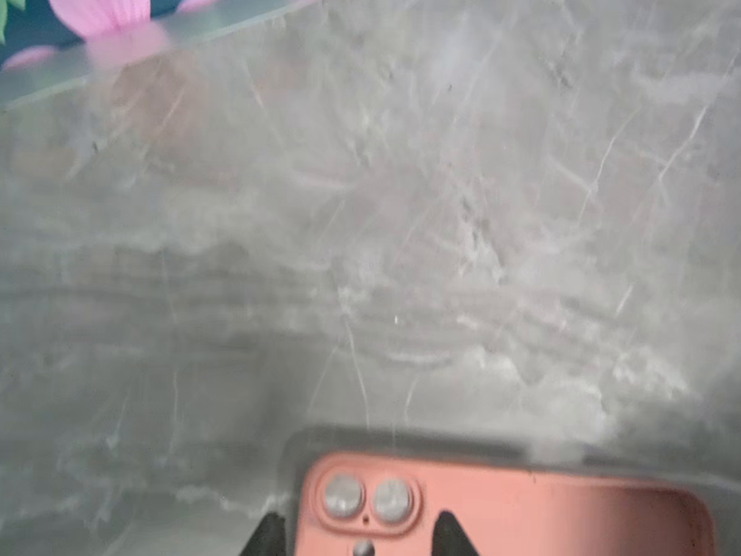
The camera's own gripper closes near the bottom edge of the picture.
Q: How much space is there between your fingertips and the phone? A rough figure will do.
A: Around 111 mm to the phone.
